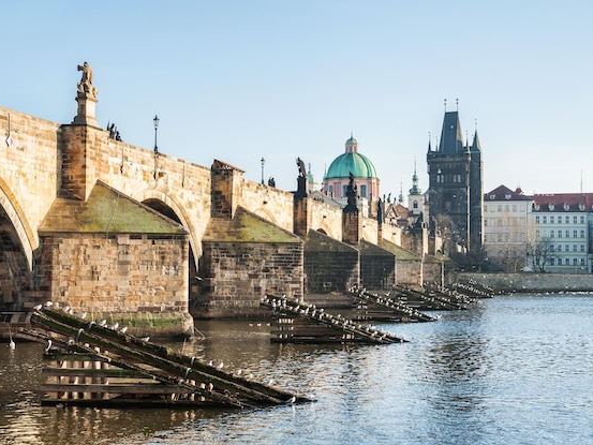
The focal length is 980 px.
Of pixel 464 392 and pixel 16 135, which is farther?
pixel 16 135

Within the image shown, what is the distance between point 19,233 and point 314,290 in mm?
27461

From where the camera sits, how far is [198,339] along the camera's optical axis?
98.4 ft

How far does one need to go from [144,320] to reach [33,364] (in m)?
5.41

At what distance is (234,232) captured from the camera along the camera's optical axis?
40282 millimetres

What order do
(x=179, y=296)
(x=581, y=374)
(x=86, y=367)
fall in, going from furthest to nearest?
(x=179, y=296) > (x=581, y=374) > (x=86, y=367)

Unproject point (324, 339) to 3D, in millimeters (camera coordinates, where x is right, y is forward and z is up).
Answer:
(897, 31398, -3758)

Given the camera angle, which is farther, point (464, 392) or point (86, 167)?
point (86, 167)

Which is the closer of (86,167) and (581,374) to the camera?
(581,374)

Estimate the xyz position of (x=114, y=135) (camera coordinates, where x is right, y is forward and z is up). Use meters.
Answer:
(-7.20, 38.65, 3.43)

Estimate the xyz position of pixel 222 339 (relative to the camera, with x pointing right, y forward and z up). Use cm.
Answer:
(-231, 3059, -366)

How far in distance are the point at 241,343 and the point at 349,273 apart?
23419 mm

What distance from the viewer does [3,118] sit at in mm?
26405

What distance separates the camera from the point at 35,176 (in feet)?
91.8

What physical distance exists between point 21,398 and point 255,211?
1096 inches

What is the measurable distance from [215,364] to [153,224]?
6505mm

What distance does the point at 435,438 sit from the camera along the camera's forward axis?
1555 cm

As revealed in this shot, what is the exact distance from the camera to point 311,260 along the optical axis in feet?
173

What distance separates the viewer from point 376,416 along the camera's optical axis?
17.3m

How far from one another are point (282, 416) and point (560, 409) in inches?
219

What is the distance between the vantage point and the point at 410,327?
131 feet

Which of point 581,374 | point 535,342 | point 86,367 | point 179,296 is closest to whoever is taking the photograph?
point 86,367

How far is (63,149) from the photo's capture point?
2946cm
